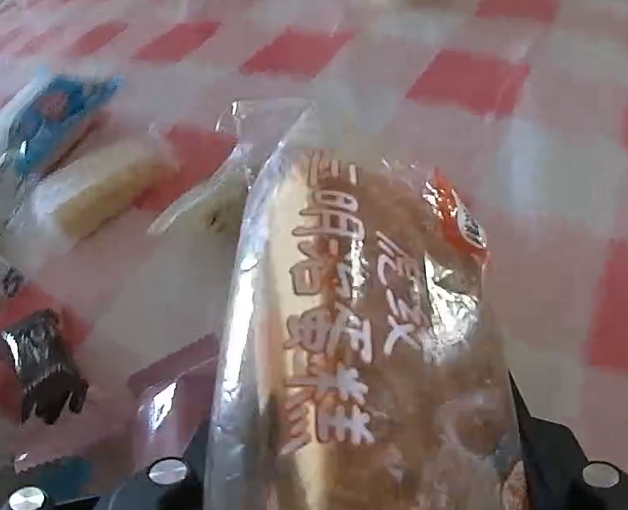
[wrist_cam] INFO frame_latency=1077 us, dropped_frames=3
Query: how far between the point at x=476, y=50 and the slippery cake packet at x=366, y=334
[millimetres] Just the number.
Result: 226
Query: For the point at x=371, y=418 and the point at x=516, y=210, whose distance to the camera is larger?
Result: point at x=516, y=210
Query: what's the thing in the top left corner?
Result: A blue packet
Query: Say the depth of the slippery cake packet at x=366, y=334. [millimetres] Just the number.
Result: 84
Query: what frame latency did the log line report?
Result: The frame latency was 1077 us.
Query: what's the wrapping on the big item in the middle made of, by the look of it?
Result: Clear plastic film
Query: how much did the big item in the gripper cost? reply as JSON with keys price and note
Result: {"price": null, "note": "can't tell the price from the photo"}
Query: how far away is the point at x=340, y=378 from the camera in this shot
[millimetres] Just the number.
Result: 79
